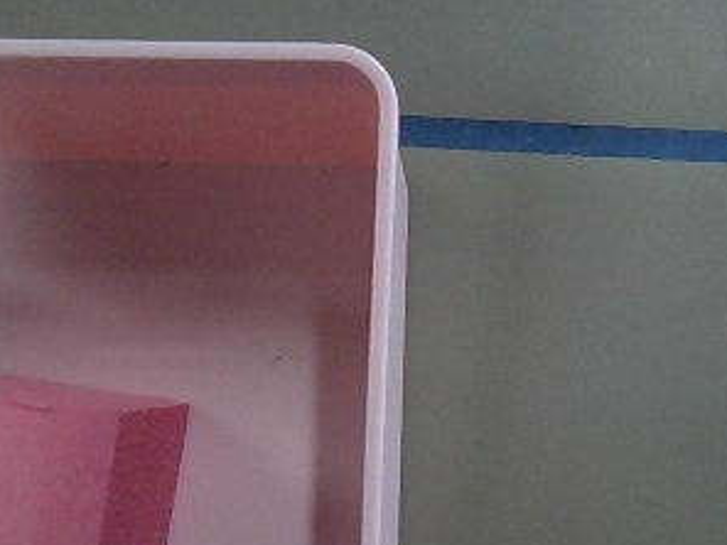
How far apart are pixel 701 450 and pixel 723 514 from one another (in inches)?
0.84

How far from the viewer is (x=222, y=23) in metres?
0.380

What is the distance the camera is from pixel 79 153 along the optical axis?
37.3 cm

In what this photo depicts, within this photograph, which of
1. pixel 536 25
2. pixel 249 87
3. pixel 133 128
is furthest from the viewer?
pixel 536 25

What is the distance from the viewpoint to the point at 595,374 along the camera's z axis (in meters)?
0.354

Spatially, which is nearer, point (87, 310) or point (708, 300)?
point (708, 300)

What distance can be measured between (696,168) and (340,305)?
0.122 metres

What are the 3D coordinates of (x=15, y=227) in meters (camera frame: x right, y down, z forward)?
(-0.109, -0.014, 0.383)

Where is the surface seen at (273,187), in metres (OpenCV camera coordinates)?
(-0.028, -0.027, 0.371)

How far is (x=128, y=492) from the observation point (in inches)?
12.86

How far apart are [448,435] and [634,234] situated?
8.8cm

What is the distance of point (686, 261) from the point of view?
0.352 meters

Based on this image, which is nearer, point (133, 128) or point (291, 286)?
point (133, 128)

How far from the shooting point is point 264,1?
37.8cm

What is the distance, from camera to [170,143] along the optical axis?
35.5cm

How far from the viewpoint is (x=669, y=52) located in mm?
358

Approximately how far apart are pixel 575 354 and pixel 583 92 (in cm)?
8.4

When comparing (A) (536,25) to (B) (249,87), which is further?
(A) (536,25)

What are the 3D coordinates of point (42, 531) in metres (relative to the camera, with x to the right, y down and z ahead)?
(-0.083, 0.068, 0.312)

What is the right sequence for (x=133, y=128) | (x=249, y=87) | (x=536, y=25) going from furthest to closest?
(x=536, y=25) > (x=133, y=128) > (x=249, y=87)

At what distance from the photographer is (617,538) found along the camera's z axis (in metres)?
0.349

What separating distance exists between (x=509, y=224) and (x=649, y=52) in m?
0.071

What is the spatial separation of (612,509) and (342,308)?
0.107 meters
